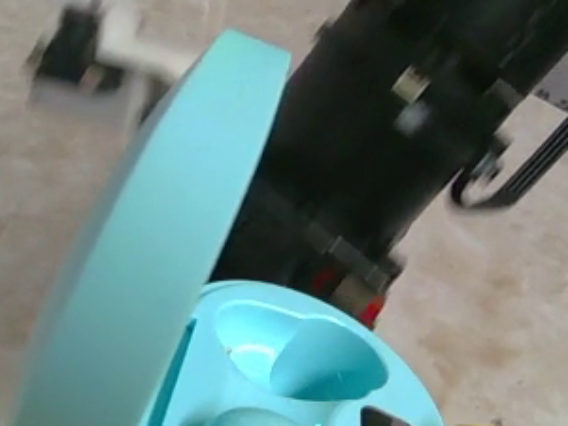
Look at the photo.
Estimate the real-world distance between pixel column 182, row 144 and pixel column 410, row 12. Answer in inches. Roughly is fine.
6 in
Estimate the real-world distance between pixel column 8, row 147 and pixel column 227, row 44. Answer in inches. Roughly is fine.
19 in
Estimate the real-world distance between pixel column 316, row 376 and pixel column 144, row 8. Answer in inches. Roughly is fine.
26 in
